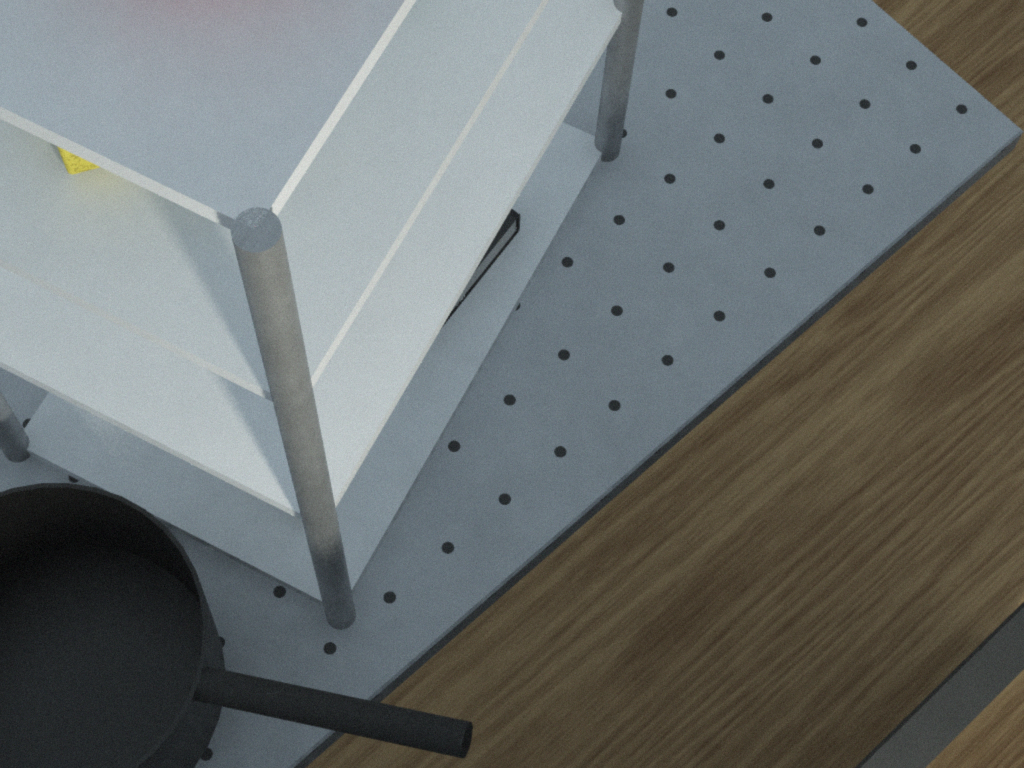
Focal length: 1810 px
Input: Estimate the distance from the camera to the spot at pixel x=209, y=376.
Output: ~1.08 m.
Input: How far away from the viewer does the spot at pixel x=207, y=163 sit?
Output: ~0.72 m.
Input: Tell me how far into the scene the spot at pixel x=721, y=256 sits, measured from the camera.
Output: ~1.33 m.
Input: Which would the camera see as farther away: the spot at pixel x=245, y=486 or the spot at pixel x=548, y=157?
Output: The spot at pixel x=548, y=157.
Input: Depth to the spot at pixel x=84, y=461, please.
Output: ~1.24 m.
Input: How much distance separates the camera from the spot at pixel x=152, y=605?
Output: ~1.21 m.
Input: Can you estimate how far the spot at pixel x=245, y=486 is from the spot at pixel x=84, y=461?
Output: ~0.24 m.
